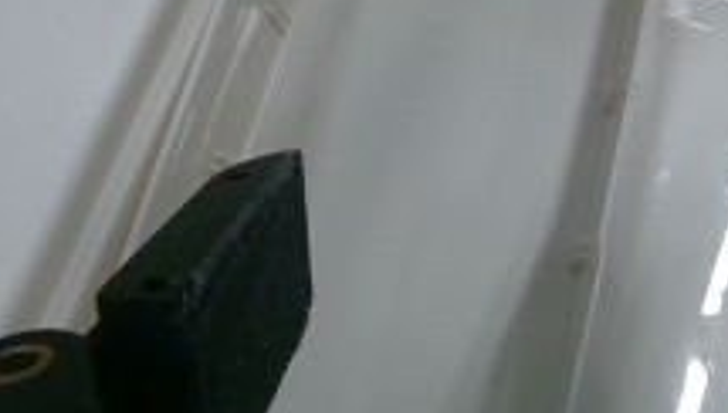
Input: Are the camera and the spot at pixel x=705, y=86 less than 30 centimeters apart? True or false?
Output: true
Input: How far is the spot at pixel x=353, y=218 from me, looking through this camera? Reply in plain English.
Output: 16.9 centimeters, roughly.
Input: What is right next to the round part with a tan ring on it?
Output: A dark angular block is right next to it, on its right.
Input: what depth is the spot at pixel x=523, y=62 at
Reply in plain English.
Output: It's roughly 17.1 centimeters from the lens.
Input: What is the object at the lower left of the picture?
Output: It is a dark, blocky piece with small holes in its top face, probably part of the gripper.
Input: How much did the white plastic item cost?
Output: The photo can't show what it cost, so I can't tell.
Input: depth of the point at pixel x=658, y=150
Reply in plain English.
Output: 16.3 centimeters.
